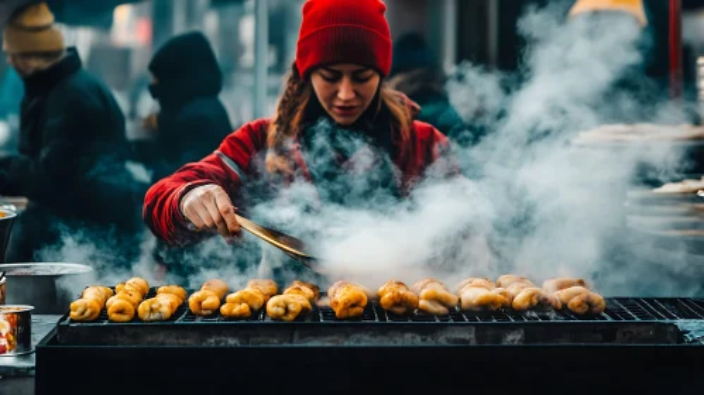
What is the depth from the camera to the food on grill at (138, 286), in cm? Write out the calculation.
Edge pixels: (127, 279), (148, 293)
Real size across the line of sight ≈ 11.2 cm
Apparent size = √((148 - 127)² + (293 - 279)²) = 25 px
Focal length ≈ 780 px
Distance from the camera = focal length · real size / apparent size = 780 · 11.2 / 25 = 349.4 cm
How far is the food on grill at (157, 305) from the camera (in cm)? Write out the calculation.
Edge pixels: (138, 305), (181, 304)
Real size across the line of sight ≈ 17.0 cm
Apparent size = √((181 - 138)² + (305 - 304)²) = 43 px
Distance from the camera = focal length · real size / apparent size = 780 · 17.0 / 43 = 308.4 cm
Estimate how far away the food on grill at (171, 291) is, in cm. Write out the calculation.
Edge pixels: (157, 288), (187, 295)
Real size across the line of sight ≈ 13.5 cm
Apparent size = √((187 - 157)² + (295 - 288)²) = 31 px
Distance from the camera = focal length · real size / apparent size = 780 · 13.5 / 31 = 339.7 cm
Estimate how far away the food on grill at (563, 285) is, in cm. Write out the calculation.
Edge pixels: (542, 287), (585, 281)
Real size across the line of sight ≈ 19.7 cm
Apparent size = √((585 - 542)² + (287 - 281)²) = 43 px
Distance from the camera = focal length · real size / apparent size = 780 · 19.7 / 43 = 357.3 cm
